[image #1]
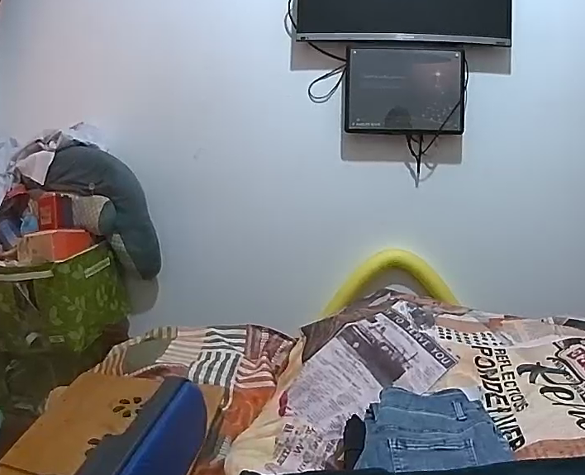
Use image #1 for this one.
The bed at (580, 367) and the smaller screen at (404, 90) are 1.03 meters apart.
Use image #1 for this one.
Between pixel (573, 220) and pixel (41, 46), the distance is 2.10 meters.
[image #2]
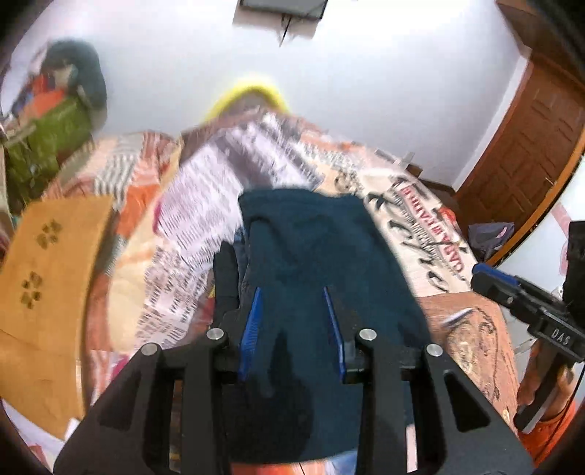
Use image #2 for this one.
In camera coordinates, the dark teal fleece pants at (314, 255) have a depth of 0.22 meters.
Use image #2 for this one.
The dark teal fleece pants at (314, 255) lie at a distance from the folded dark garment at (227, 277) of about 0.13 meters.
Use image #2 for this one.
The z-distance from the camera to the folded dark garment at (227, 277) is 0.28 meters.
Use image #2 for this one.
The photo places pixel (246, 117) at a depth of 0.45 meters.
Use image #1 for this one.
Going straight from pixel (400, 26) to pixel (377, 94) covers 0.23 meters.
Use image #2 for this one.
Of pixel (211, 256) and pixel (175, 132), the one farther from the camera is pixel (175, 132).
